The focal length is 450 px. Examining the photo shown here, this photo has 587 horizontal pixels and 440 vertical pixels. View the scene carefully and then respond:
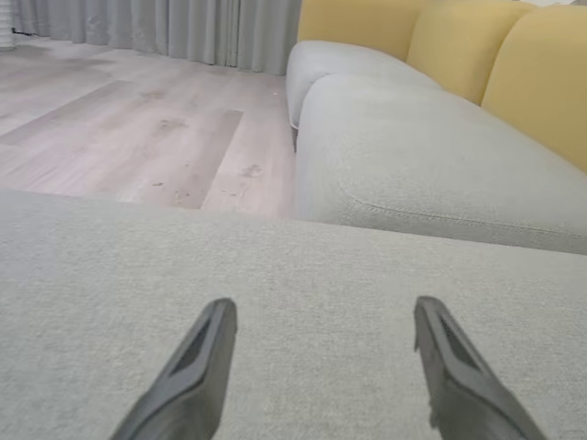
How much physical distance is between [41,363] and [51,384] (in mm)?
17

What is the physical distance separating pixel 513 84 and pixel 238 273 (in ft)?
4.386

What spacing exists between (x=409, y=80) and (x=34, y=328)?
155.8cm

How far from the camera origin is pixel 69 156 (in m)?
1.484

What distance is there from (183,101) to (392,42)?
121.7cm

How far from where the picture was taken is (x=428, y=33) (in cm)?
226.4

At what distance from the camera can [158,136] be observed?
1787 mm

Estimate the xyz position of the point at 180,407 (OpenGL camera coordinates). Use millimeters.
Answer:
(-19, -31, -72)

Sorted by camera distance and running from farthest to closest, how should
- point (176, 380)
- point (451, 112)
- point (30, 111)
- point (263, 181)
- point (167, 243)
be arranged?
1. point (30, 111)
2. point (263, 181)
3. point (451, 112)
4. point (167, 243)
5. point (176, 380)

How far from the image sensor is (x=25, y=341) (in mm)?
235

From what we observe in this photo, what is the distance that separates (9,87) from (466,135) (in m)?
2.060

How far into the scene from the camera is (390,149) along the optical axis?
0.739 m

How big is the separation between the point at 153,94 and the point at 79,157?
1.004 m

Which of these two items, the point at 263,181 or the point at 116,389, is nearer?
the point at 116,389

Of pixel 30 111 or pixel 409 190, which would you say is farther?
pixel 30 111

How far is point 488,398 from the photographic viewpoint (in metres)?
0.071

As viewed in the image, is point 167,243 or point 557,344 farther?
point 167,243

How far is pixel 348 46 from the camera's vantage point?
7.932ft

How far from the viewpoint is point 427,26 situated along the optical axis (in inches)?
91.67

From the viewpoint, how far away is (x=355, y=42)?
2.702 m

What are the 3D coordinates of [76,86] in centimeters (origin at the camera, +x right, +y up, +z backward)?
(-105.0, 64.4, -231.7)

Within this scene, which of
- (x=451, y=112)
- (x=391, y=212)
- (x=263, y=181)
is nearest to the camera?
(x=391, y=212)

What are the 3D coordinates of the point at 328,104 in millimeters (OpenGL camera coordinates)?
(86, 275, -1116)
